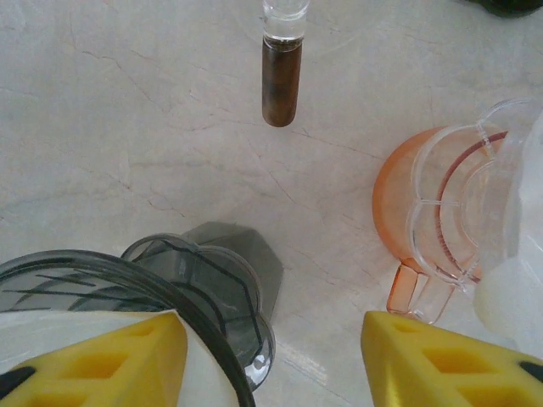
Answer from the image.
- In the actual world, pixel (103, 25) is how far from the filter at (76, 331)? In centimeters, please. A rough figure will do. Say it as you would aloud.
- Twenty-seven centimetres
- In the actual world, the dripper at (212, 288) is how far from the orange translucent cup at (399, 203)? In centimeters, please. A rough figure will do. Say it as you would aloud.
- Fifteen centimetres
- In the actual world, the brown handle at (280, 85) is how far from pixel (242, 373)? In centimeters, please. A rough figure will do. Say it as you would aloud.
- Fifteen centimetres
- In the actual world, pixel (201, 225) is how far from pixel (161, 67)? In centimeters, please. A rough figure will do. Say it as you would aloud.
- Thirteen centimetres
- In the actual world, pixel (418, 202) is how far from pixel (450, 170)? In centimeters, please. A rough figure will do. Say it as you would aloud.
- Two centimetres
